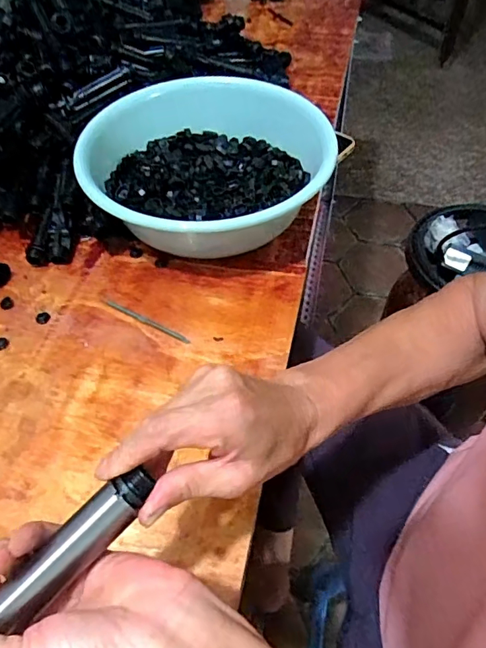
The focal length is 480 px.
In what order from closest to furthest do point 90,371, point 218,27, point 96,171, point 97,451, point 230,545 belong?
point 230,545
point 97,451
point 90,371
point 96,171
point 218,27

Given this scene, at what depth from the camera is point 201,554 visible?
0.380 metres

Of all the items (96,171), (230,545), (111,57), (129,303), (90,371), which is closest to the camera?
(230,545)

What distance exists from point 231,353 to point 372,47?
6.555 feet

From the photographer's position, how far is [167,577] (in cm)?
25.0

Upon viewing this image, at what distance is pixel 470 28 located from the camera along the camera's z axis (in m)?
2.243

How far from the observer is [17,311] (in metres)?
0.530

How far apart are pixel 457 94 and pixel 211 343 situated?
6.670 feet

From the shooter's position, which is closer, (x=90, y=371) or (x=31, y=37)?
(x=90, y=371)

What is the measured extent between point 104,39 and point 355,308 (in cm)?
91.9

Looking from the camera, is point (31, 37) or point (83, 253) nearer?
point (83, 253)

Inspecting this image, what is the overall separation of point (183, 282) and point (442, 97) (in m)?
1.876

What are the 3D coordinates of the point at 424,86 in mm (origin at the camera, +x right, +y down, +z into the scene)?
(751, -983, 1988)

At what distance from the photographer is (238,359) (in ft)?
1.604

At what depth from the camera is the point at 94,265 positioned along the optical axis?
22.54 inches

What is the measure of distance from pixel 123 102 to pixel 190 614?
57.7cm

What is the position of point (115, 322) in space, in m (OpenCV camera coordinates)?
(-0.138, -0.002, 0.522)

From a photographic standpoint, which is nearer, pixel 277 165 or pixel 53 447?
pixel 53 447

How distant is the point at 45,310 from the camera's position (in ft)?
1.748

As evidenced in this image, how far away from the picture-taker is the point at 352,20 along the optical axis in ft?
3.249

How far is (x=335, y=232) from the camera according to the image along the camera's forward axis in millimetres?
1513

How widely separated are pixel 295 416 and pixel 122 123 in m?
0.478

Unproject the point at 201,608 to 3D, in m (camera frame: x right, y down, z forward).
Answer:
(-0.021, 0.144, 0.242)
